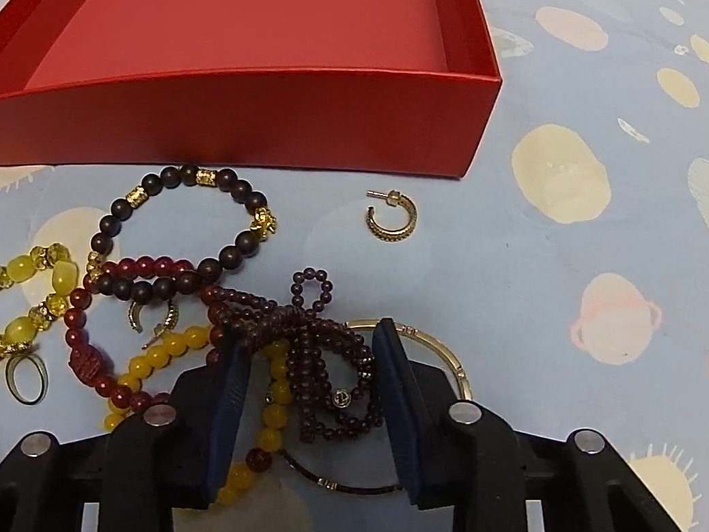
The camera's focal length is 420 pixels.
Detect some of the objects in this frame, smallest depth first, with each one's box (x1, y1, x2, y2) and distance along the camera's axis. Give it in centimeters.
dark brown beaded bracelet: [201, 268, 383, 443]; 11.7 cm
red beaded bracelet: [64, 257, 218, 411]; 12.2 cm
gold ring: [345, 320, 473, 401]; 12.3 cm
yellow beaded bracelet: [102, 325, 293, 506]; 12.7 cm
gold ring: [127, 298, 180, 350]; 13.3 cm
dark brown beaded bracelet: [85, 165, 277, 304]; 13.5 cm
gold hoop earring: [365, 190, 417, 242]; 14.8 cm

